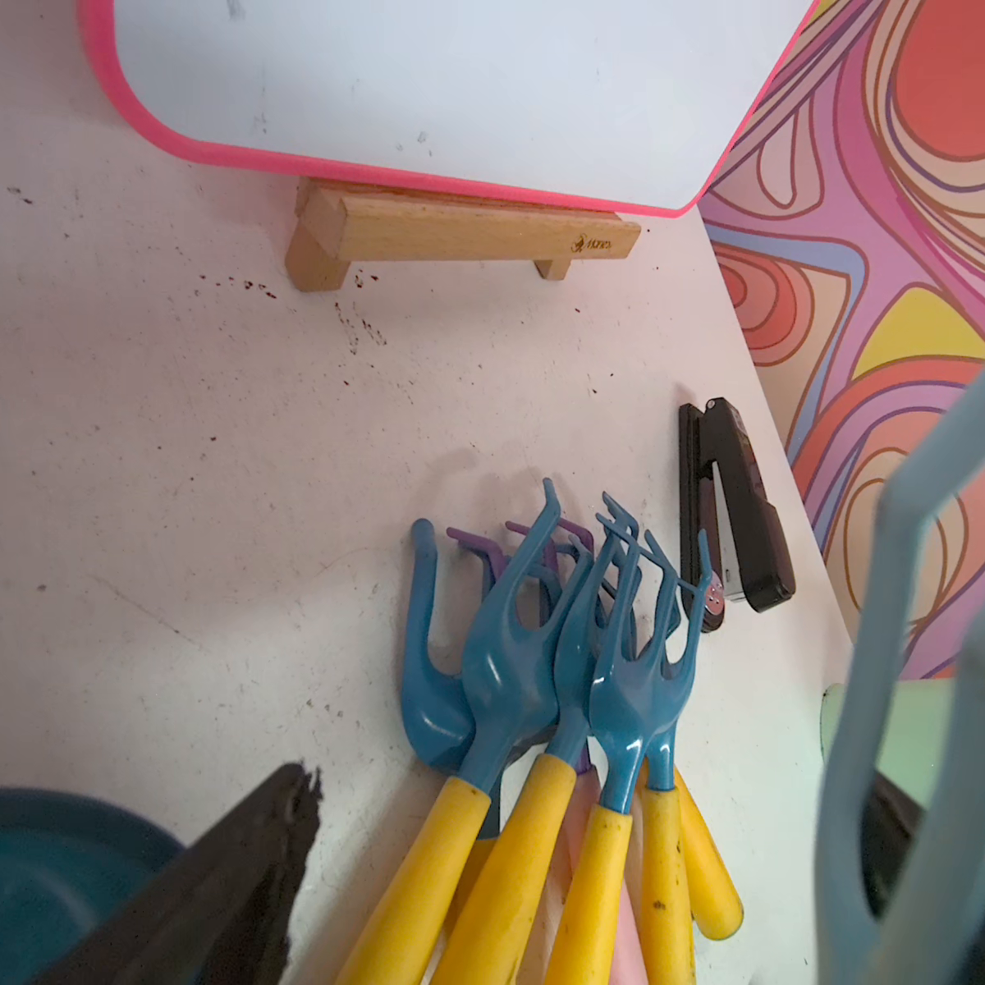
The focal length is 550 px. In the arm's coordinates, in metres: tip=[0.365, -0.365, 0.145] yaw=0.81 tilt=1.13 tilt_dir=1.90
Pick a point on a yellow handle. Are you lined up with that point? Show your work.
Yellow handle: pixel (390, 955)
Where the gripper would land if it went straight down: (292, 786)
Offset right in the picture ~ 0.029 m
Offset up in the picture ~ -0.042 m
Picture right, in the arm's axes = (cos(yaw), sin(yaw)) = (cos(0.81), sin(0.81)) = (0.689, 0.724)
Picture up, in the arm's axes = (-sin(yaw), cos(yaw)) = (-0.724, 0.689)
Move = offset right * picture right + offset up * picture up = 0.029 * (0.689, 0.724) + (-0.042) * (-0.724, 0.689) = (0.050, -0.008) m
Target = tip + move = (0.365, -0.365) + (0.050, -0.008) = (0.415, -0.373) m
Distance to move = sqrt(0.050**2 + (-0.008)**2) = 0.051 m
Lined up (within 0.02 m)? 0.051 >= 0.02, so no
